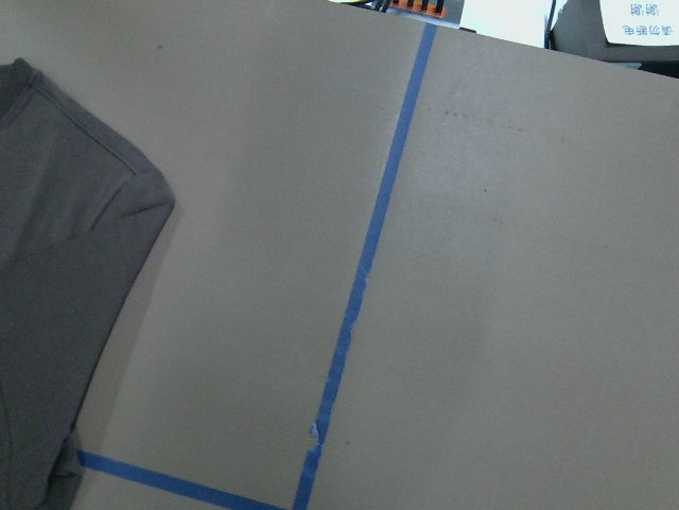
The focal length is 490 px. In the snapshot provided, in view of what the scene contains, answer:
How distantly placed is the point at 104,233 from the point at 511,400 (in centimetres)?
33.1

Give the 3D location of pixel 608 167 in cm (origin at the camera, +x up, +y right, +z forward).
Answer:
(6.9, 21.4, 39.2)

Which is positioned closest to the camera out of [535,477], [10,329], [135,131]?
[535,477]

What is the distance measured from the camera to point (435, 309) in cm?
36.8

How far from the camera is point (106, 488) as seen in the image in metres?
0.341

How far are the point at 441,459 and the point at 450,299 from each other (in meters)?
0.114

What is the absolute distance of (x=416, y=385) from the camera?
1.169 feet

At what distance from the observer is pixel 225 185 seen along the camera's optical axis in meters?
0.390

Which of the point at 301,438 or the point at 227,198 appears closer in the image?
the point at 301,438

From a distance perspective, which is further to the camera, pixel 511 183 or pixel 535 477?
pixel 511 183

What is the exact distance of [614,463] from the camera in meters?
0.345

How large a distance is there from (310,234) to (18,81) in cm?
27.9

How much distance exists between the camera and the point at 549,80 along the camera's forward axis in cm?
40.9

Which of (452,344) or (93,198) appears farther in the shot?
(93,198)

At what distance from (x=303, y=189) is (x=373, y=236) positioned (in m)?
0.067

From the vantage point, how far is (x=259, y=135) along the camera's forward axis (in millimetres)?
399

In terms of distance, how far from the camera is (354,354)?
36.1 centimetres

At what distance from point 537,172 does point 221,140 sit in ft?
0.838

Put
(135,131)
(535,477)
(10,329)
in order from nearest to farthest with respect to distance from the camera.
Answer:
(535,477), (10,329), (135,131)

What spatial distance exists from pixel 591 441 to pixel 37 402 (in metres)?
0.397

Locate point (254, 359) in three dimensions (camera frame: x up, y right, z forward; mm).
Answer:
(-78, -64, 360)

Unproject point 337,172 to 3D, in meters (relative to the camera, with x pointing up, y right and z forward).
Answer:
(0.064, -0.002, 0.392)

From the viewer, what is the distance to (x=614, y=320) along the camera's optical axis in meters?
0.367
